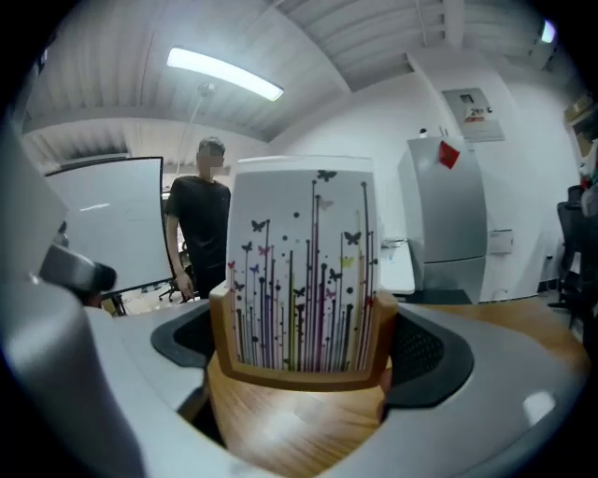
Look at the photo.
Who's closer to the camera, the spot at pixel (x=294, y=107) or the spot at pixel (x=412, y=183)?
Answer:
spot at pixel (x=412, y=183)
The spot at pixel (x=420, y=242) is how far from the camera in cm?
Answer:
83.2
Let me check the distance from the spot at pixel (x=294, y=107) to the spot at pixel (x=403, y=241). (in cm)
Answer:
248.7
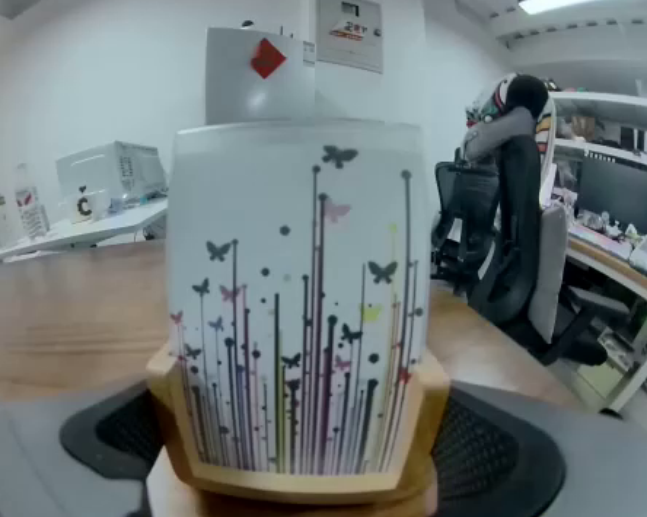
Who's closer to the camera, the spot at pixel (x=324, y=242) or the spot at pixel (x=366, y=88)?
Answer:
spot at pixel (x=324, y=242)
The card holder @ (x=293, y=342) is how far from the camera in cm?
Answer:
7.7
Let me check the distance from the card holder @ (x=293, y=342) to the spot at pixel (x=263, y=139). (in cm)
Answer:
7.9
